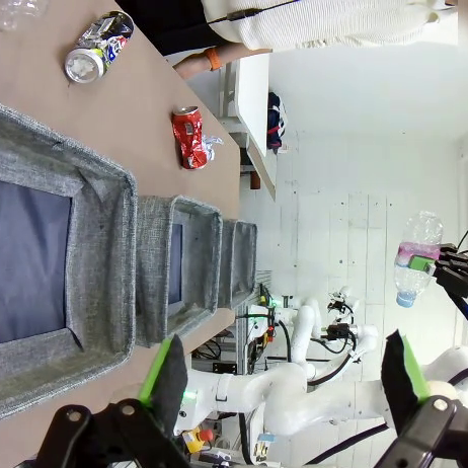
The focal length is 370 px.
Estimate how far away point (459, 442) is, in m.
0.088
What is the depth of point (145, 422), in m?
0.089
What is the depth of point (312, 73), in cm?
241.4
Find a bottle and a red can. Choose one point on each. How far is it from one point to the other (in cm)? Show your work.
Bottle: pixel (418, 250), depth ≈ 52.3 cm
Red can: pixel (186, 119), depth ≈ 67.2 cm
Difference in the image plane ≈ 46.0 cm
Depth difference = 67.2 - 52.3 = 14.9 cm
Straight-line distance = sqrt(difference in the image plane^2 + depth difference^2) = sqrt(46.0^2 + 14.9^2) = 48.4 cm
